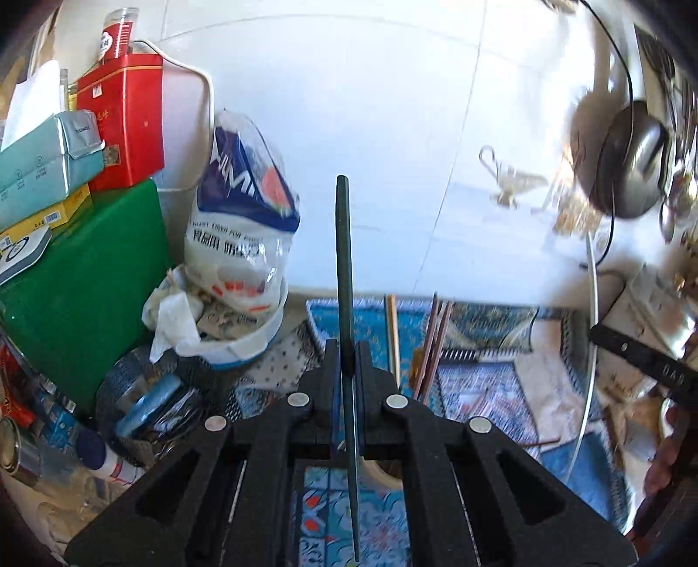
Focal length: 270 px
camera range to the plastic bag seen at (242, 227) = 0.271 m
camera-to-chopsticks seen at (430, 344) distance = 0.239 m
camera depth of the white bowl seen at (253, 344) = 0.298 m
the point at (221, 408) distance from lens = 0.267 m
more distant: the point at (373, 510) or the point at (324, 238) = The point at (324, 238)
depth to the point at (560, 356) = 0.451 m
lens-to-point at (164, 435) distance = 0.211 m
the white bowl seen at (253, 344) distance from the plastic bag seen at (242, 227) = 0.136 m
